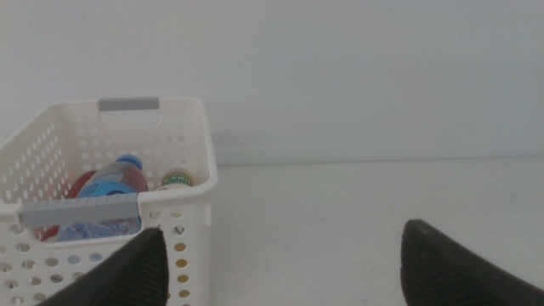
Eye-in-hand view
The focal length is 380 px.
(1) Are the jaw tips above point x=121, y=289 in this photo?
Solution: yep
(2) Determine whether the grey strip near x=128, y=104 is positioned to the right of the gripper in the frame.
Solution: nope
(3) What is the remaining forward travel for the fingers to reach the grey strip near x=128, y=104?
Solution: 38.2 centimetres
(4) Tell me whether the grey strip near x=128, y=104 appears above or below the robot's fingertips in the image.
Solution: above
